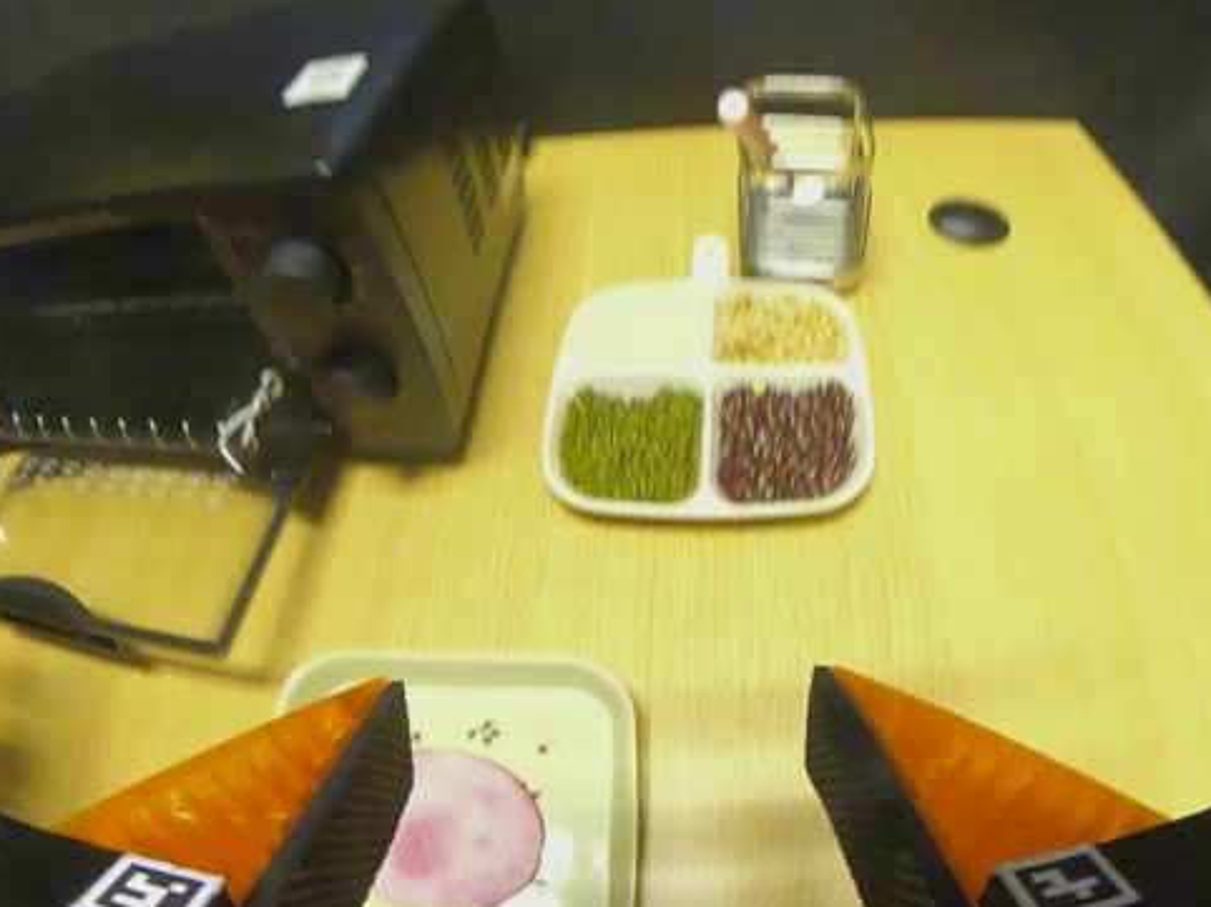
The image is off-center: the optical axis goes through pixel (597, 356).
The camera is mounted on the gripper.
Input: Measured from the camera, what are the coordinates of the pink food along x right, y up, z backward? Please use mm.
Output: (-44, -199, -243)
